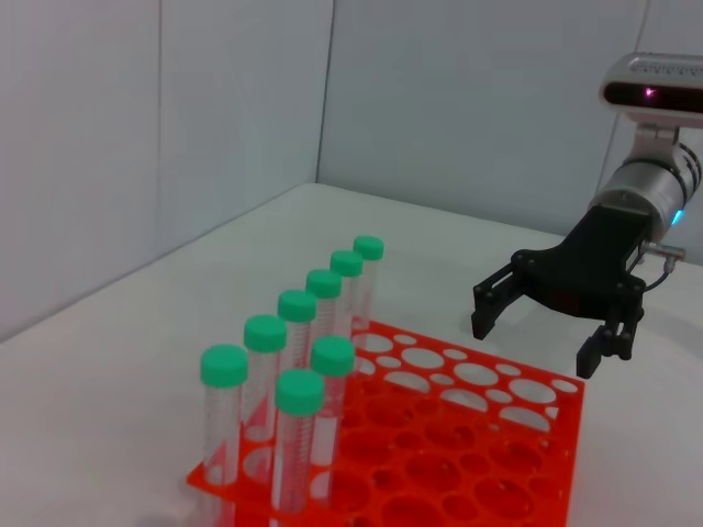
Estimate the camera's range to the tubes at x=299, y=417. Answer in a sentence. From where the picture was taken, the tubes at x=299, y=417 is about 11.2 in away.
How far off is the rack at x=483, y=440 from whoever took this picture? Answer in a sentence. The estimated depth of the rack at x=483, y=440 from the camera is 15.4 in.
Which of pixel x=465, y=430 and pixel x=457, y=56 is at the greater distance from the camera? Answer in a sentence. As for pixel x=465, y=430 and pixel x=457, y=56, the farther away is pixel x=457, y=56.
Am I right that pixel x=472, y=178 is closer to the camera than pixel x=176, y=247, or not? No.
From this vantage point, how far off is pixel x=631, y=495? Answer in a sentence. In this image, the depth of pixel x=631, y=495 is roughly 16.9 in.
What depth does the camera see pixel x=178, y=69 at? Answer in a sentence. Looking through the camera, pixel x=178, y=69 is about 23.8 in away.
